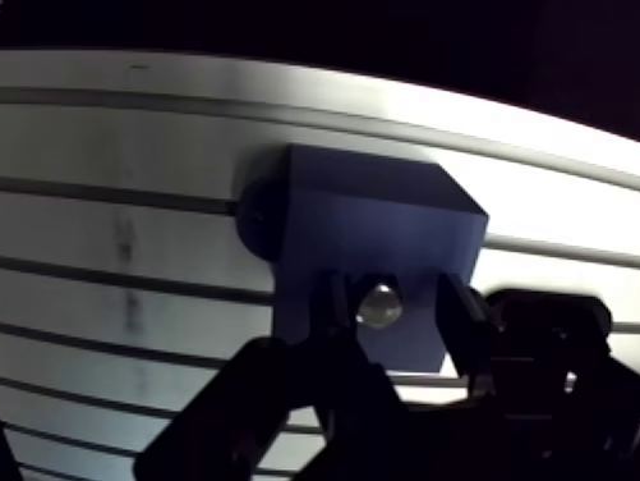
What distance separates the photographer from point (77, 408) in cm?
29.8

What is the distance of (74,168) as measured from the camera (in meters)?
0.23

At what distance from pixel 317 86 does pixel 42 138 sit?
0.14 metres

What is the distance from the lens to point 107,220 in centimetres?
24.2

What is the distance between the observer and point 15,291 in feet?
0.84

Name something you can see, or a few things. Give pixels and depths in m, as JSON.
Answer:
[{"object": "block", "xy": [364, 250], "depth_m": 0.178}]

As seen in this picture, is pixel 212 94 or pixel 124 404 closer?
pixel 212 94

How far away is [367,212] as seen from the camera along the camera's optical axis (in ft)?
0.56

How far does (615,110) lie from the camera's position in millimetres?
230

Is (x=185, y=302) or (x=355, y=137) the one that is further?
(x=185, y=302)

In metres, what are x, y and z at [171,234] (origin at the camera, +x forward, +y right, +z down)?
(0.247, -0.077, -0.003)

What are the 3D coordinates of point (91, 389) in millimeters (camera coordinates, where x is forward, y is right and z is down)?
(290, -151, 99)

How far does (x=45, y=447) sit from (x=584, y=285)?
40.5cm

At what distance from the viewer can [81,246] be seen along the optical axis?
0.25 meters

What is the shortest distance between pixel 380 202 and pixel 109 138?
0.14 m

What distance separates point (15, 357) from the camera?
0.912 ft

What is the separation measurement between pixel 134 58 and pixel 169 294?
0.421 ft

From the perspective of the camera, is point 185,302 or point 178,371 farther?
point 178,371
